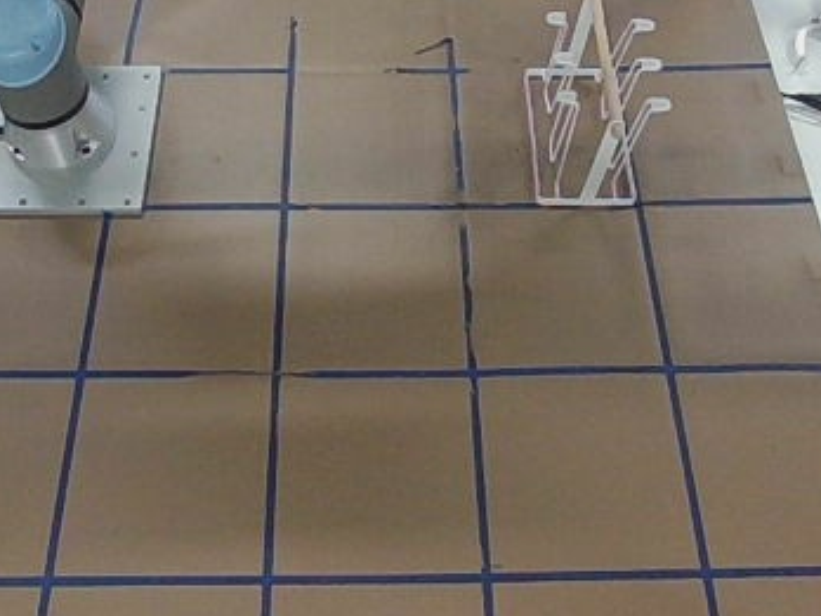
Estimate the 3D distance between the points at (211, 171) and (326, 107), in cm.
19.4
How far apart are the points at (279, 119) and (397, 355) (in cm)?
40.2
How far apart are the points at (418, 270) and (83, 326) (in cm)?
43.2
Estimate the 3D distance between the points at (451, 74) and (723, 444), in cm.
63.2
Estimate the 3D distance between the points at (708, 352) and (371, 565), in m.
0.482
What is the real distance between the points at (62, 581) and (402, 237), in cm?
57.5
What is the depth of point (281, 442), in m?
1.021
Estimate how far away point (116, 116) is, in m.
1.218
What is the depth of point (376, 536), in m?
0.968
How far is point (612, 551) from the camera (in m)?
0.955
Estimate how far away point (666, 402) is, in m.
1.038
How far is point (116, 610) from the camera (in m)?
0.931
